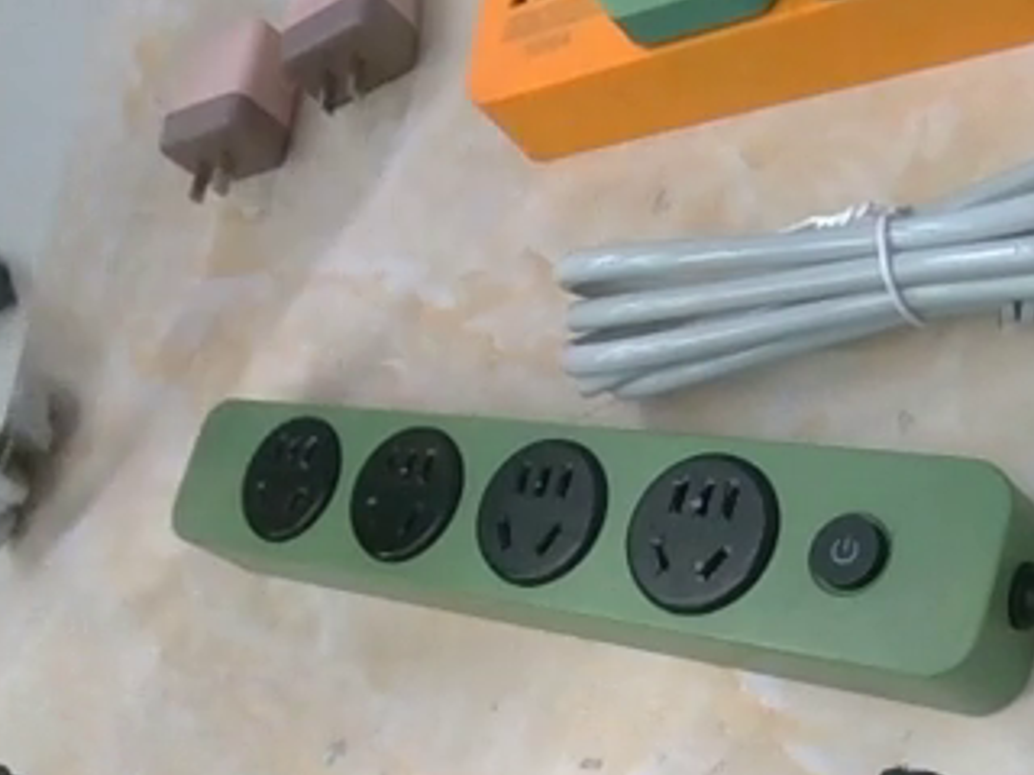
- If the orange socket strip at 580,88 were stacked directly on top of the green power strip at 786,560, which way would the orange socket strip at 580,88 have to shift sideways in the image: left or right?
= right
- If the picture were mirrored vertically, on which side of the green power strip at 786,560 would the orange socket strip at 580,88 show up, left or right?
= left
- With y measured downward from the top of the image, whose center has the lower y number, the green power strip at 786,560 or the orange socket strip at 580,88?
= the orange socket strip
